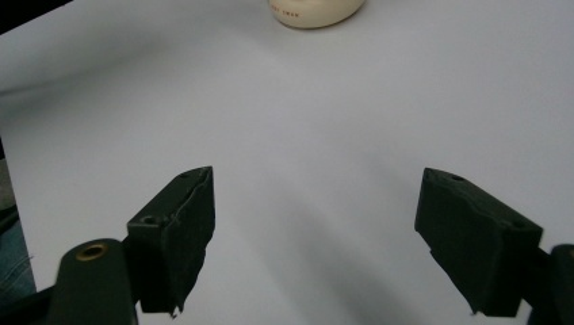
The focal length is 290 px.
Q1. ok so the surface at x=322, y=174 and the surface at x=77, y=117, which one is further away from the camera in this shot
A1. surface at x=77, y=117

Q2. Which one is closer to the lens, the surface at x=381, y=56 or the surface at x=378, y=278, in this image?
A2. surface at x=378, y=278

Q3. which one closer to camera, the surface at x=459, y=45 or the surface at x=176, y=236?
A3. surface at x=176, y=236

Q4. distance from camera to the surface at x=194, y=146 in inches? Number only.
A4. 9.1

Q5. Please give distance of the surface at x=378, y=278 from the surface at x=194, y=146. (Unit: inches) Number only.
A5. 6.3

